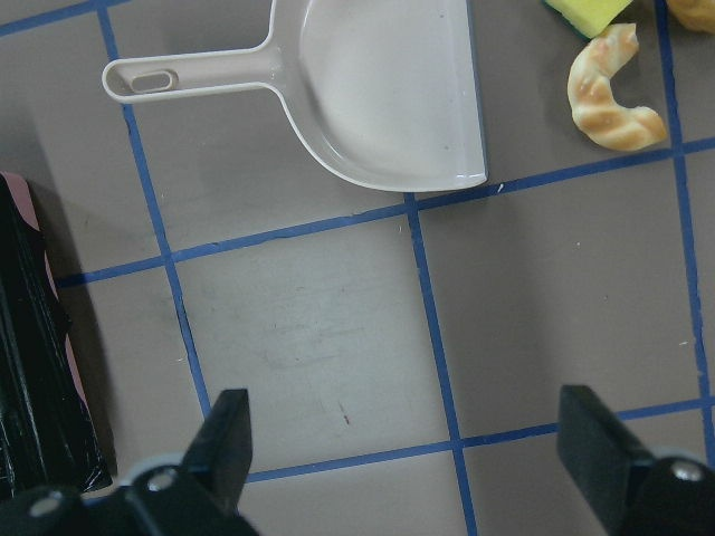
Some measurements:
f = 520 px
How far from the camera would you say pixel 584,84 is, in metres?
0.430m
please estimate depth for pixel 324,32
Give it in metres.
0.456m
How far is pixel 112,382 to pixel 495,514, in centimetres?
40.6cm
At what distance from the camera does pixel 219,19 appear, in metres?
0.463m
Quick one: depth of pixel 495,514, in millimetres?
519mm
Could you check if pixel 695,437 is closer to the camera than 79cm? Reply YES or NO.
YES
